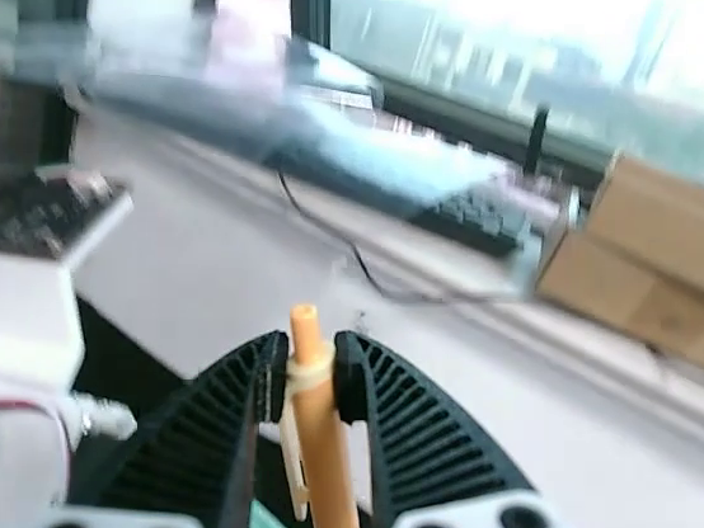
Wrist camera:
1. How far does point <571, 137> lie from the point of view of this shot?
74.8 cm.
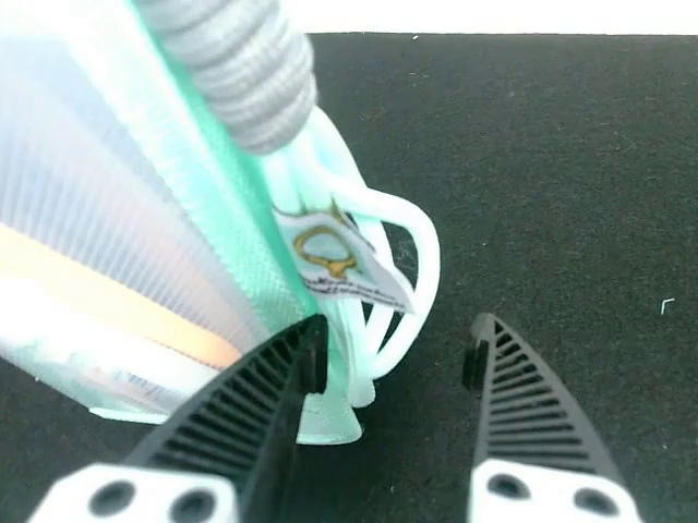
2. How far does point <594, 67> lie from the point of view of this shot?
29.2 cm.
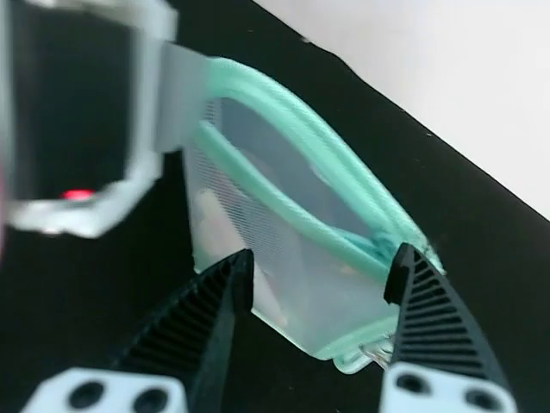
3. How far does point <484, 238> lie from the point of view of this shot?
36.4 cm.
